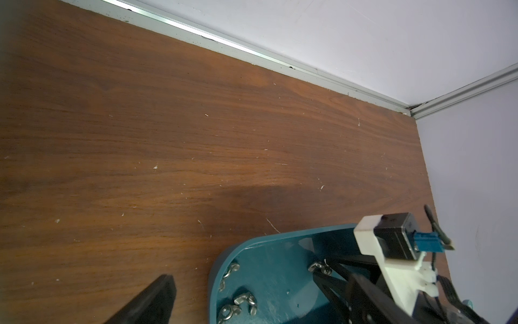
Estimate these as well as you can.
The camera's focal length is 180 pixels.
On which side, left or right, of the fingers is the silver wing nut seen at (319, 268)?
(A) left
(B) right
B
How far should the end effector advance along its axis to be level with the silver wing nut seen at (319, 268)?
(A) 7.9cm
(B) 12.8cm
B
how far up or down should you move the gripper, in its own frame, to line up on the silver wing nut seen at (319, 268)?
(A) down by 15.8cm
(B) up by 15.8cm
A
